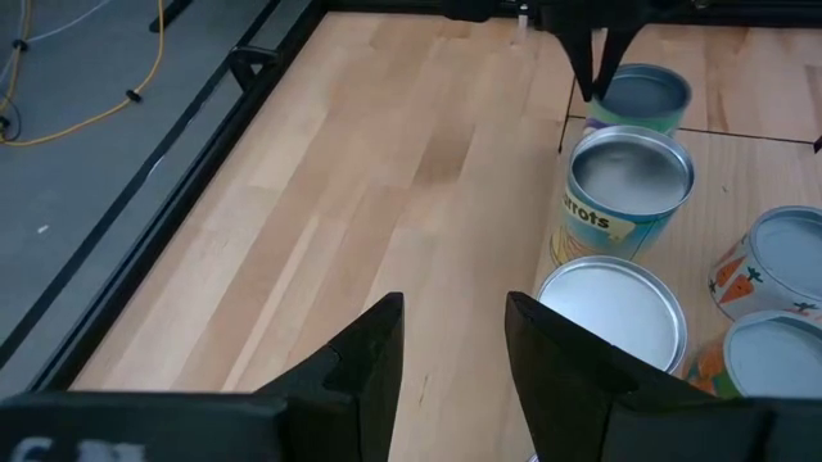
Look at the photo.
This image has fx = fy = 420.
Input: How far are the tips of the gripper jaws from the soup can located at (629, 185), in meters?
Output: Around 0.18 meters, I'd say.
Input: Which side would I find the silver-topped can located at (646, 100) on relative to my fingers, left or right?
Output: Right, I think.
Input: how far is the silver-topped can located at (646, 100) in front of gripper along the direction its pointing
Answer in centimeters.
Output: Roughly 21 centimeters.
